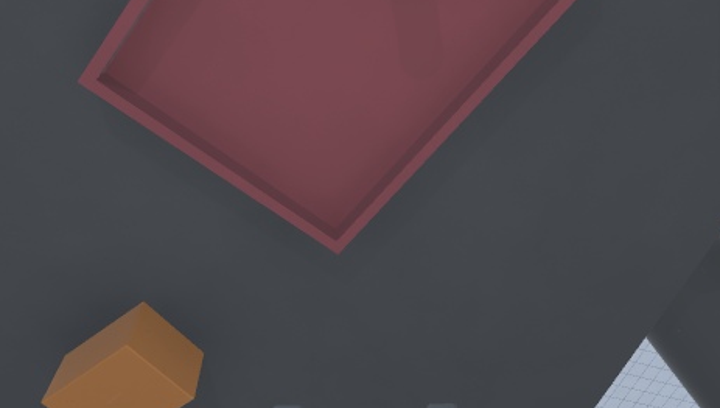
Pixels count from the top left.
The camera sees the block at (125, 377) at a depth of 21.6 cm.
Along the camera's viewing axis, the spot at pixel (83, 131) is 20.0 cm out.
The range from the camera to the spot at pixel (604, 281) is 24.8 cm.
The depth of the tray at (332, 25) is 18.8 cm.
